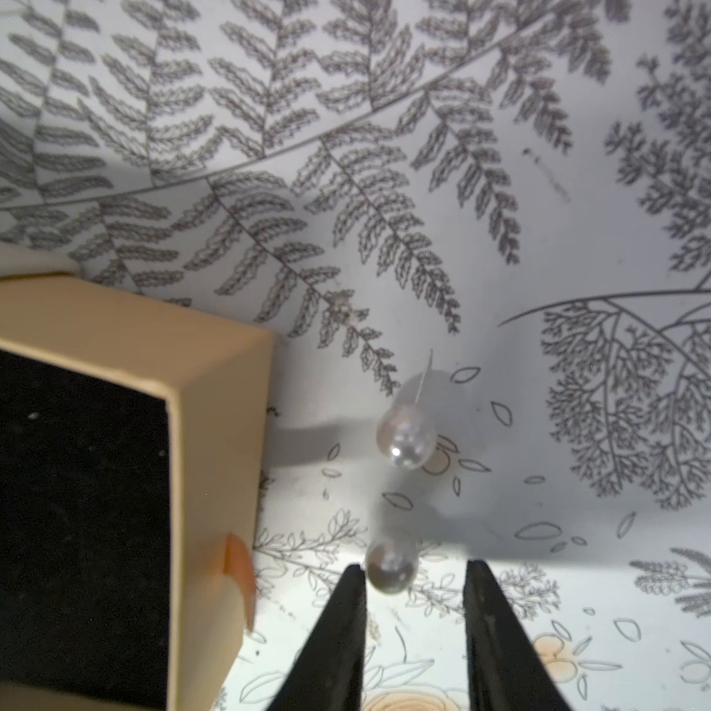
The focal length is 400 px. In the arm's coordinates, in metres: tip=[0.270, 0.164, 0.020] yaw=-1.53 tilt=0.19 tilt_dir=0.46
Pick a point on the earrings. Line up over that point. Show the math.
Earrings: pixel (404, 445)
Where the gripper would land: (415, 569)
Error right in the image ≈ -0.002 m
Error up in the image ≈ 0.034 m
Image right, in the arm's axes = (cos(yaw), sin(yaw)) = (cos(-1.53), sin(-1.53)) = (0.041, -0.999)
Image up, in the arm's axes = (-sin(yaw), cos(yaw)) = (0.999, 0.041)
Move = error right × image right + error up × image up = -0.002 × (0.041, -0.999) + 0.034 × (0.999, 0.041) = (0.034, 0.003) m
Target = tip + move = (0.270, 0.164) + (0.034, 0.003) = (0.304, 0.167) m
Length of the move = √(0.034² + 0.003²) = 0.034 m
Lined up to begin with (within 0.02 m)? 0.034 ≥ 0.02, so no
